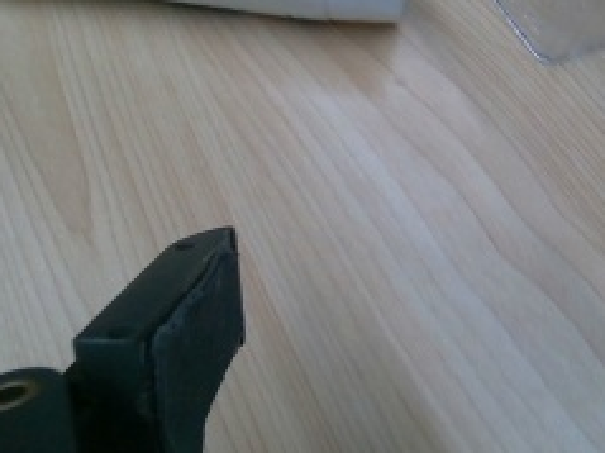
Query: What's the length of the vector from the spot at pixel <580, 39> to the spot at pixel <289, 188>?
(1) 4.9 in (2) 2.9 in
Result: (1) 4.9 in
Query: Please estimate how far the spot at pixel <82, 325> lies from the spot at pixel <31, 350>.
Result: 0.5 in
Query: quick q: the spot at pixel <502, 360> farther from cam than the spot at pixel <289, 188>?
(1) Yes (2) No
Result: (2) No
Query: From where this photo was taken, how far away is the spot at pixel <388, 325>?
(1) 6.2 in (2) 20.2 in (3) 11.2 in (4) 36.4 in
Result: (1) 6.2 in
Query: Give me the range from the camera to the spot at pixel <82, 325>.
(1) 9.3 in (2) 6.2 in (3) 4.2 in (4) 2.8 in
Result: (2) 6.2 in
